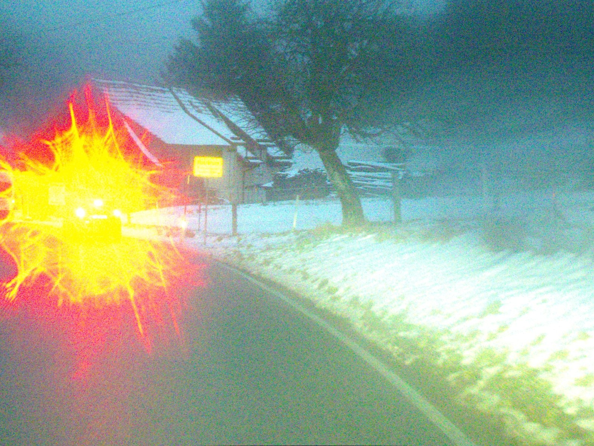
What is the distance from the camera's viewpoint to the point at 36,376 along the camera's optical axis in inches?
449

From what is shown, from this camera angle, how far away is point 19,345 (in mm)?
13894

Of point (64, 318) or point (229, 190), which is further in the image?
point (229, 190)

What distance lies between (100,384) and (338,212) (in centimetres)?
1967

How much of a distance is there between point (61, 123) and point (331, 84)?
49.2m

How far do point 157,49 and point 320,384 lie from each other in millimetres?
30675

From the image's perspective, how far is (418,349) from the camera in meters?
12.2

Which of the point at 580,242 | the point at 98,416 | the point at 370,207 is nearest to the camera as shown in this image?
the point at 98,416

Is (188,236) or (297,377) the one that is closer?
(297,377)

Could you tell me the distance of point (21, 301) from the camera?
65.3 ft

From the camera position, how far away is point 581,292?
11403mm

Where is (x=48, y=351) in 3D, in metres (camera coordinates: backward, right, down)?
(-13.21, -2.58, 1.33)

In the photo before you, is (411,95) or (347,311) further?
(411,95)

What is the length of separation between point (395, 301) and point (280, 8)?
13.4 m

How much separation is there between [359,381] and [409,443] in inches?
114

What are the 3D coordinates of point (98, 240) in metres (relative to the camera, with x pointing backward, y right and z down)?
(-44.00, -6.85, 0.60)

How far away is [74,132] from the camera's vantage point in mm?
76829

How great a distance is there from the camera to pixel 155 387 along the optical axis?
10.5m

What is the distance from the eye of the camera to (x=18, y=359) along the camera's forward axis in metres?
12.6

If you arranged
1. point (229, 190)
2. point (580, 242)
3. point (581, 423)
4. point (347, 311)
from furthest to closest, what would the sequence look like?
point (229, 190) → point (347, 311) → point (580, 242) → point (581, 423)

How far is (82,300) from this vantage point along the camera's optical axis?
20282mm

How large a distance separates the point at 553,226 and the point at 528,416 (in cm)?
898

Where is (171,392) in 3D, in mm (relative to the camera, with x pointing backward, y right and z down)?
(-10067, -994, 1331)
